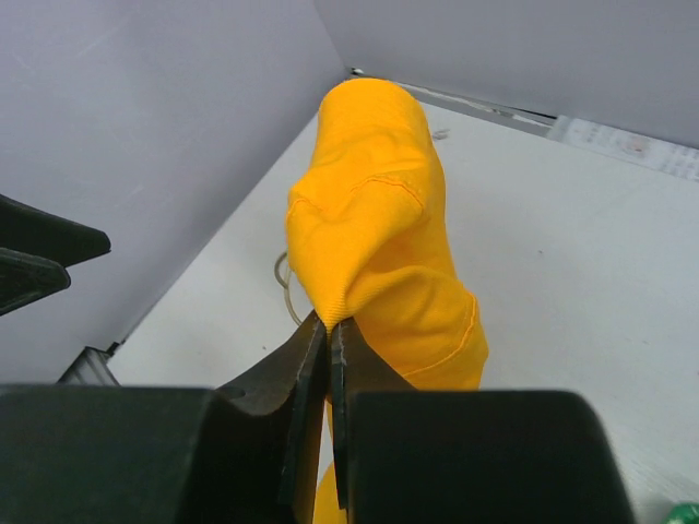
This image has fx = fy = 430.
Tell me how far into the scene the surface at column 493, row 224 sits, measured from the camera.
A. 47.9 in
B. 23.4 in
B. 23.4 in
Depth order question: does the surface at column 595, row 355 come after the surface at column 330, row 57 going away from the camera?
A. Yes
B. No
B. No
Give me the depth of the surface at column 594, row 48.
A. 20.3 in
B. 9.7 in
A. 20.3 in
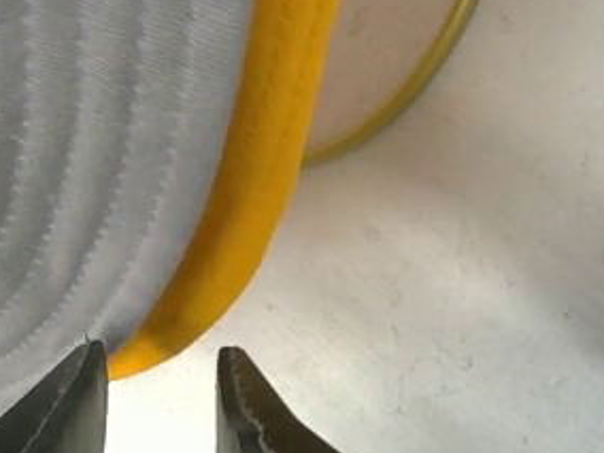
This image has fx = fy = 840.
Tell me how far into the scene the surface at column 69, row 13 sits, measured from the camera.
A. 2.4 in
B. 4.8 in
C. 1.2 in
B. 4.8 in
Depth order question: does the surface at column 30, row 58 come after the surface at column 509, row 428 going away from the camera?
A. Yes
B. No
B. No
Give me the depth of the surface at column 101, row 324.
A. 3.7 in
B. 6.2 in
B. 6.2 in
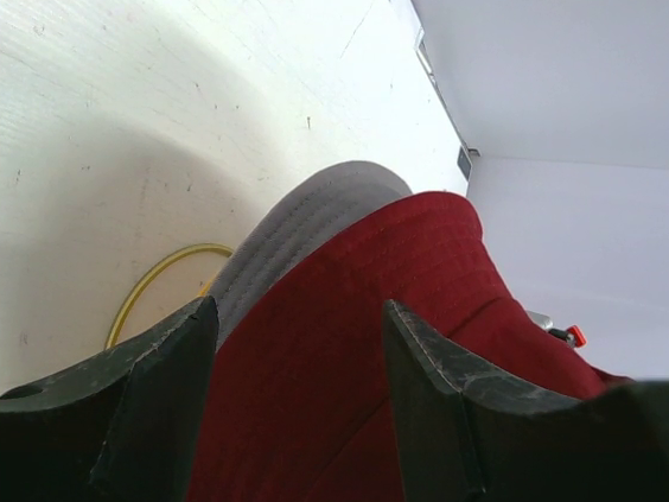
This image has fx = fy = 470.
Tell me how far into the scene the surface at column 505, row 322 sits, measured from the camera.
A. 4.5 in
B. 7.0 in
B. 7.0 in
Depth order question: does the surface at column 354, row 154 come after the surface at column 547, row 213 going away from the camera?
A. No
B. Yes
A. No
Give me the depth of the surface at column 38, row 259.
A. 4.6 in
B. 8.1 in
B. 8.1 in
